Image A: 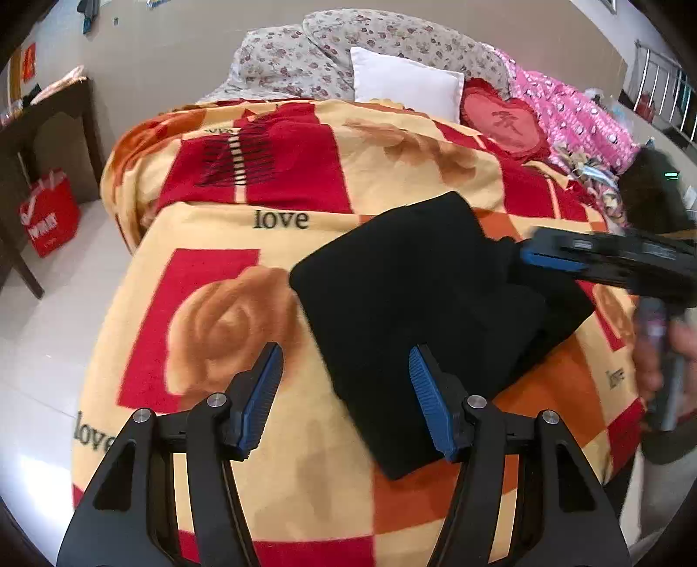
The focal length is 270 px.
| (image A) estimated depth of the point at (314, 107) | 37 centimetres |
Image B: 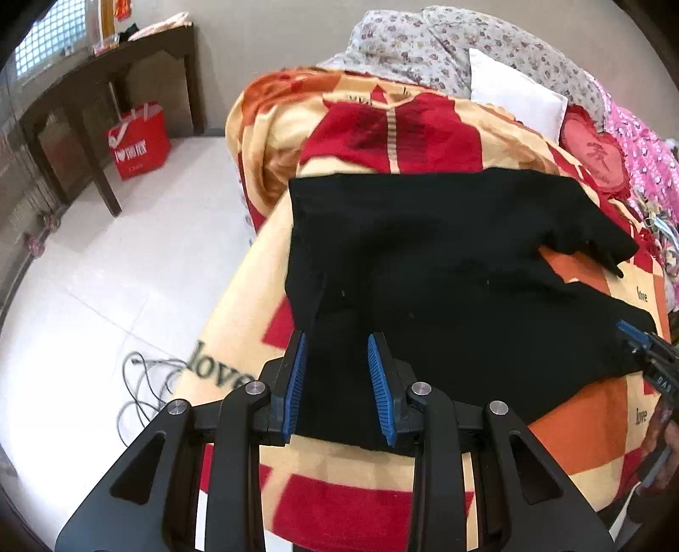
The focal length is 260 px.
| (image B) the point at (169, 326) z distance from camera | 68 centimetres |
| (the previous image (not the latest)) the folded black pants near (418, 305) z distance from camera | 17 centimetres |
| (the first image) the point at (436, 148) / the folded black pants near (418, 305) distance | 26 centimetres |
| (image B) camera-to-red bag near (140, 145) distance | 96 centimetres |
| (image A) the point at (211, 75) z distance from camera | 81 centimetres |
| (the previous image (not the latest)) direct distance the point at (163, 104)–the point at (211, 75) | 29 centimetres |
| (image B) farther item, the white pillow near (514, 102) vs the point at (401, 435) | the white pillow near (514, 102) |
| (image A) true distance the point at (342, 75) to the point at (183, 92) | 80 centimetres |
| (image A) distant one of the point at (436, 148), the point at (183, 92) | the point at (183, 92) |
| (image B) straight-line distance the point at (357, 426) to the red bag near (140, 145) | 155 centimetres |
